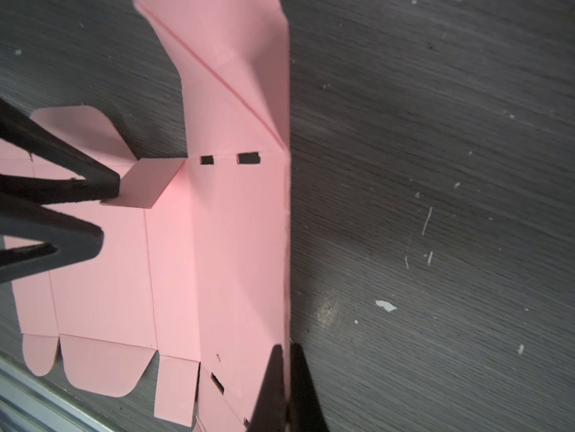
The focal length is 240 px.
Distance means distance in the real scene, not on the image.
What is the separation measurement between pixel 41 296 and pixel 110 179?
0.528ft

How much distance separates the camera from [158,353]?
19.7 cm

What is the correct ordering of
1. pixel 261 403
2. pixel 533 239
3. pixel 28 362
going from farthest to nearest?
pixel 28 362 → pixel 533 239 → pixel 261 403

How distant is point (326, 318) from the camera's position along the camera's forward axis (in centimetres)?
16.7

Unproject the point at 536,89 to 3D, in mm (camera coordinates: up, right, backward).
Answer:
(62, 130, -127)

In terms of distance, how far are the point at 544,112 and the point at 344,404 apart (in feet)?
0.679

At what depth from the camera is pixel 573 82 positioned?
12.4 centimetres

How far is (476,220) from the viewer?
0.462ft

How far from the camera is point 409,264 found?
151 millimetres

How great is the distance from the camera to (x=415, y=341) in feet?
0.517

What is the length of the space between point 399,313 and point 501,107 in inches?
4.90

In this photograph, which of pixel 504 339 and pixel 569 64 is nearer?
pixel 569 64

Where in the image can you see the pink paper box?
[219,242]

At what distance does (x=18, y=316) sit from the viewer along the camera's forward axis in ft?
0.739

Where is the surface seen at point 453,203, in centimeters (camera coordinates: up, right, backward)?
(0.7, 9.8, -14.2)

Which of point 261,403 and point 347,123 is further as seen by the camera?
point 347,123

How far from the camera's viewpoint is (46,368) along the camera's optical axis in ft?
0.734
